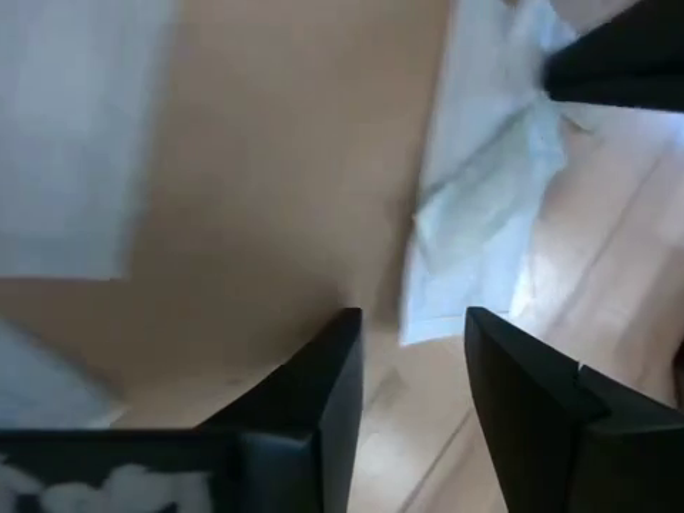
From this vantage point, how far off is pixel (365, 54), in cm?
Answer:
8.9
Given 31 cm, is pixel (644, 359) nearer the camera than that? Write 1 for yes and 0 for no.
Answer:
1
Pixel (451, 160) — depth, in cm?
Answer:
11.0
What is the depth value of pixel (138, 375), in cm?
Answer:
8.0
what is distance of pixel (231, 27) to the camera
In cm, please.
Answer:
7.4
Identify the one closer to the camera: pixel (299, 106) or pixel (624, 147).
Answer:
pixel (299, 106)
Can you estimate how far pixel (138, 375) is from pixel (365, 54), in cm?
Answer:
7.1
